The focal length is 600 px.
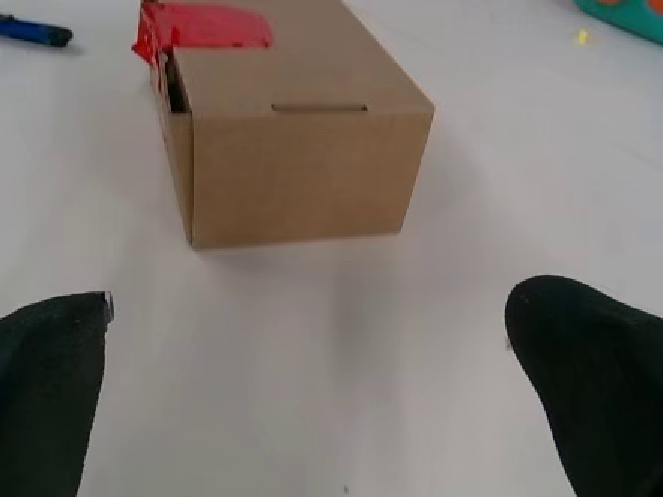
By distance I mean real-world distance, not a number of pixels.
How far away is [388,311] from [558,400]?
0.496ft

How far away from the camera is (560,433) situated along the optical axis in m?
0.086

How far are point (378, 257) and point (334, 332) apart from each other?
5.1 centimetres

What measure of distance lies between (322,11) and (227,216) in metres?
0.130

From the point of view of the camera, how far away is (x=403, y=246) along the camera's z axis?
0.270 m

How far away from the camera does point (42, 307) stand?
3.28 inches

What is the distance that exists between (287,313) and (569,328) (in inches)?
6.10

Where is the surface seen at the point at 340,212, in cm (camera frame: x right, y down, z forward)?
(0.3, -1.5, 24.7)

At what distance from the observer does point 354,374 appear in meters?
0.209

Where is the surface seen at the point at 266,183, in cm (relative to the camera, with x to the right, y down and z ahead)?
(-2.5, -2.5, 22.6)

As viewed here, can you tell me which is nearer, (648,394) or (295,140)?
(648,394)

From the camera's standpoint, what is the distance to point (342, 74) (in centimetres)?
24.1

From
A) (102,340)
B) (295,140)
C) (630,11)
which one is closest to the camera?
(102,340)

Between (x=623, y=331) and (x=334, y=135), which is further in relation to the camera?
(x=334, y=135)

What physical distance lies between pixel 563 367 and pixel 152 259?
184mm

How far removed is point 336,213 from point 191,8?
114 millimetres

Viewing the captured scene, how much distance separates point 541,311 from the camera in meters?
0.090

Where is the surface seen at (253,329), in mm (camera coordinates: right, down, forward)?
(-30, 30, 220)

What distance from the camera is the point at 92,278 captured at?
0.713ft

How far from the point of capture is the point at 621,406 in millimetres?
71

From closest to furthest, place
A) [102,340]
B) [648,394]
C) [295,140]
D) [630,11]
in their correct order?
[648,394] < [102,340] < [295,140] < [630,11]

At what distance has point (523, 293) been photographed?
0.317 ft
